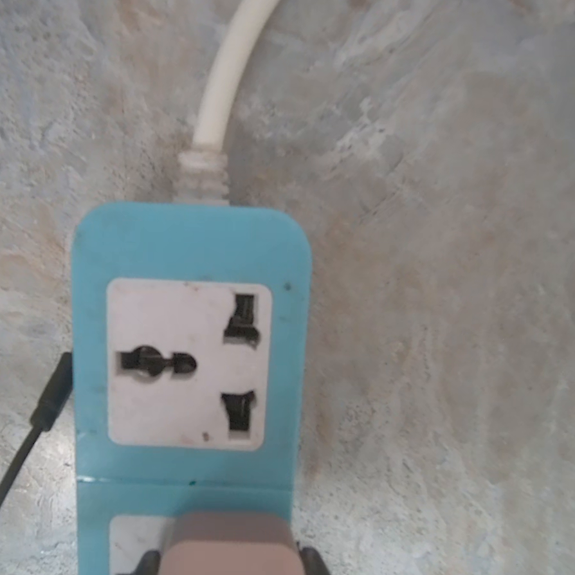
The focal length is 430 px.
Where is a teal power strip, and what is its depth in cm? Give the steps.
Location: (196, 246)
Opposite edges: (76, 433), (298, 428)
Span in the image = sqrt((298 - 76)^2 + (433 - 428)^2) = 222 px
Actual span: about 4.5 cm
Depth = focal length * actual span / span in the image = 430 * 4.5 / 222 = 8.7 cm
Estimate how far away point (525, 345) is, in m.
0.12
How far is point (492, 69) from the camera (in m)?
0.11
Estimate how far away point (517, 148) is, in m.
0.12
